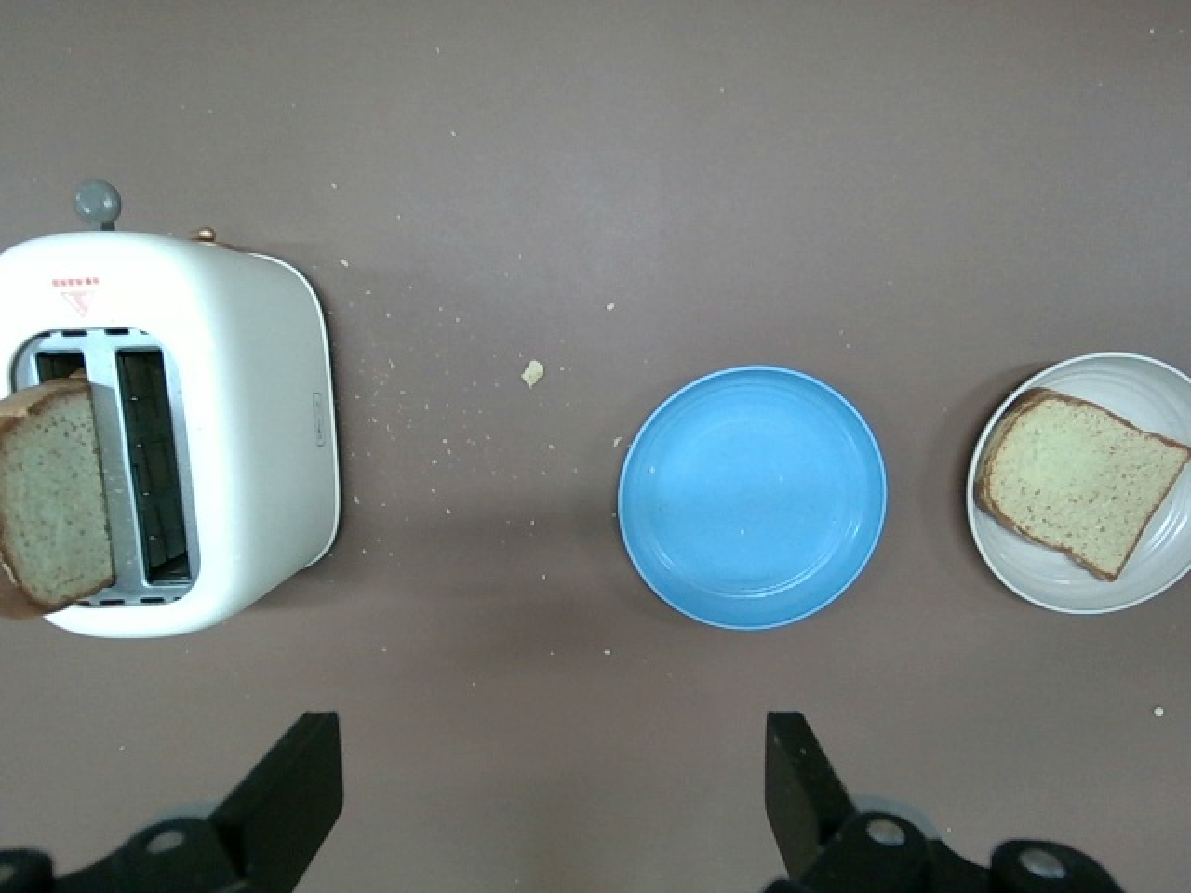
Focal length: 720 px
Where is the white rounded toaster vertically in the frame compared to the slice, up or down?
Up.
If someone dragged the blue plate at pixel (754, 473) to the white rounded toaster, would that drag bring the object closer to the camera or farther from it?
Closer.
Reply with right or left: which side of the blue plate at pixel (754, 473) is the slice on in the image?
Left.
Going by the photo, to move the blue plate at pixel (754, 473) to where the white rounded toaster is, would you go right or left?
Left.
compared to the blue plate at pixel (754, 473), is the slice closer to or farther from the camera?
Closer.
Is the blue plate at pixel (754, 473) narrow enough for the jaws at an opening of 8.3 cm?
No.
